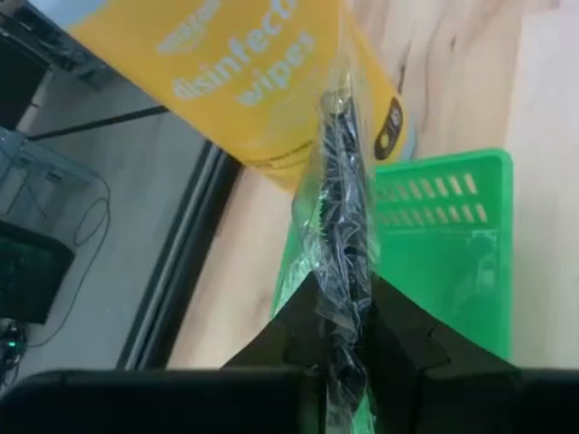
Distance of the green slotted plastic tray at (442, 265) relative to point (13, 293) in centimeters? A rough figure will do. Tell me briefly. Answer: Close to 273 centimeters.
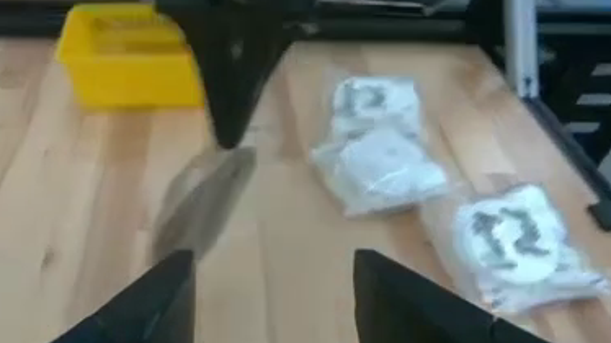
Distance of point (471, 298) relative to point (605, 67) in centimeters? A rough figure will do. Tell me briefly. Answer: Close to 46 centimeters.
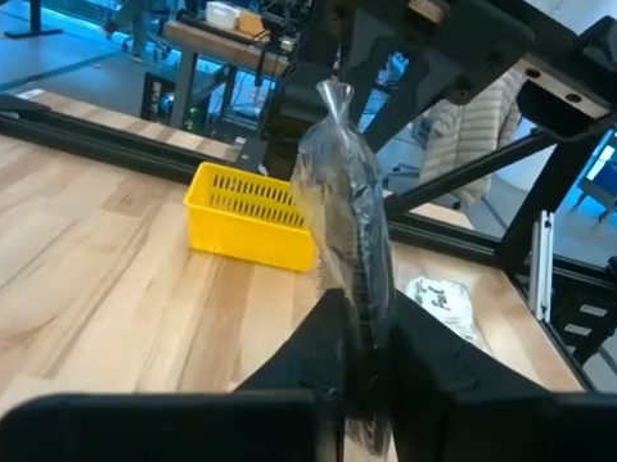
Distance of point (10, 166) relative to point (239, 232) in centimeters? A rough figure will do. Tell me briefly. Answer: Close to 27 centimeters.
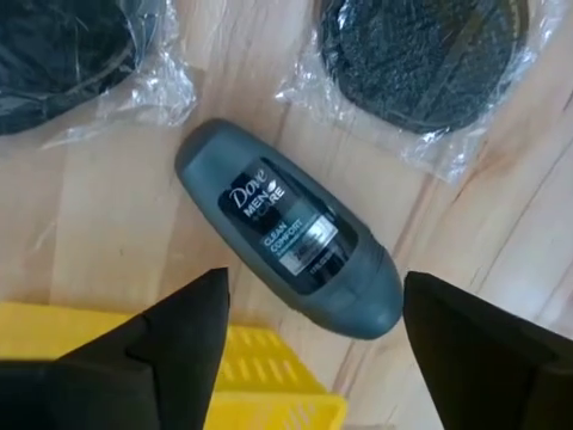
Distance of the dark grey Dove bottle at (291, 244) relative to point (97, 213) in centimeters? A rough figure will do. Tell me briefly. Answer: Close to 8 centimeters.
